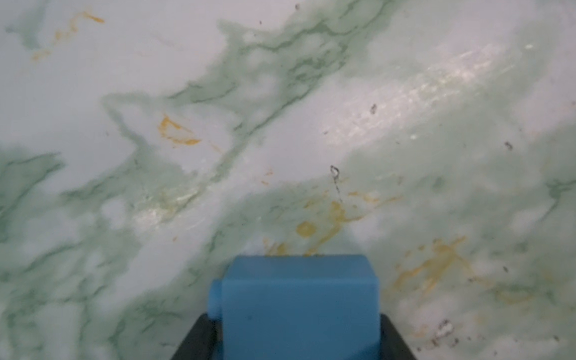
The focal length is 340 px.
(1) If you measured straight from point (490, 42) to point (108, 137) with a ruler, what would you get? Round it.
Solution: 4 inches
(2) Looking at this photo, what's the depth of point (309, 245)? Round it.
Solution: 4 inches
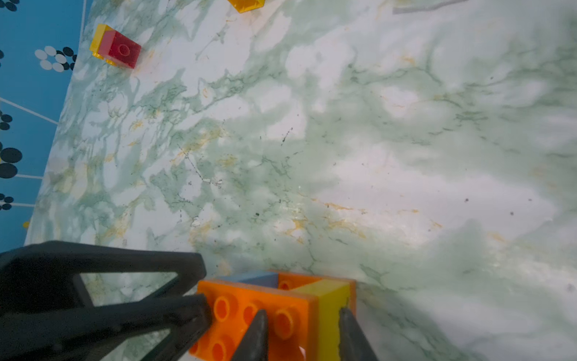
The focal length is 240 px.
(3) If you measured straight from point (71, 248) to point (107, 186) with a ruler, what would you get? Round it.
Solution: 9 inches
(4) Looking at this photo, what's the depth of point (107, 186)? Round it.
Solution: 13 inches
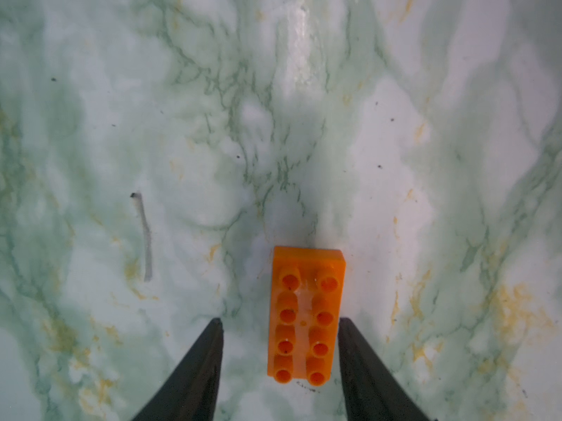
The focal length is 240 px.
(5) If you measured straight from point (71, 325) to point (430, 178) with a ruler, what would you get? Round it.
Solution: 7 inches
(6) Looking at this photo, what's the depth of point (280, 306)? Round it.
Solution: 4 inches
